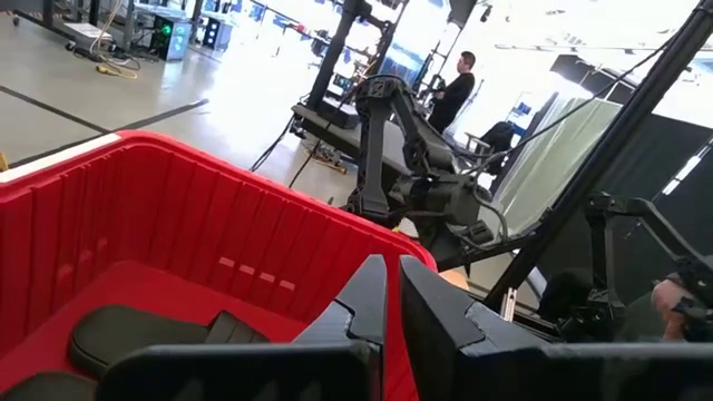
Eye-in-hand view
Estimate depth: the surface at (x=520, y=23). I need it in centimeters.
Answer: 457.6 cm.
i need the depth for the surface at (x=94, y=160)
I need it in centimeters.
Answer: 37.7 cm.
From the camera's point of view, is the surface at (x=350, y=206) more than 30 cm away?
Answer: Yes.
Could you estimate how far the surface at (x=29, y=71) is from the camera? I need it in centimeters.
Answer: 257.4 cm.
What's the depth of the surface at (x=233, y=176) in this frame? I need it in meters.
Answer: 0.471 m.
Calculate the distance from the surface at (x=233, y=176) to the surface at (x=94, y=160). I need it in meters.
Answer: 0.149 m.
